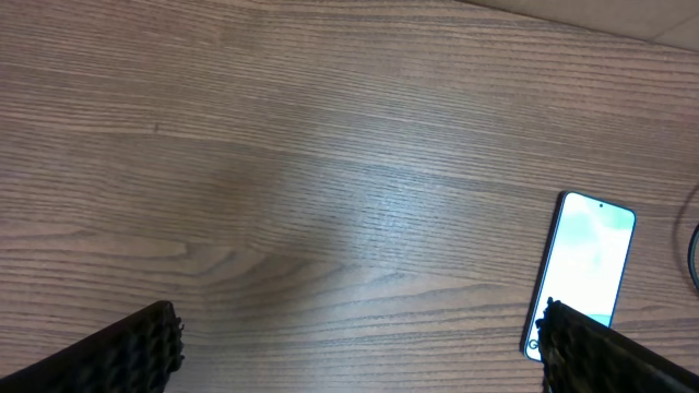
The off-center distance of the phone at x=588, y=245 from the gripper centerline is 22.0 cm right.
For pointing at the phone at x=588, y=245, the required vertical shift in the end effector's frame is down.
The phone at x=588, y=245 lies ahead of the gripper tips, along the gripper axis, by 20.2 cm.
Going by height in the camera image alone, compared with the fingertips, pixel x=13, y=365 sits lower.
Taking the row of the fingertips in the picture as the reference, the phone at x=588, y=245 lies above it.
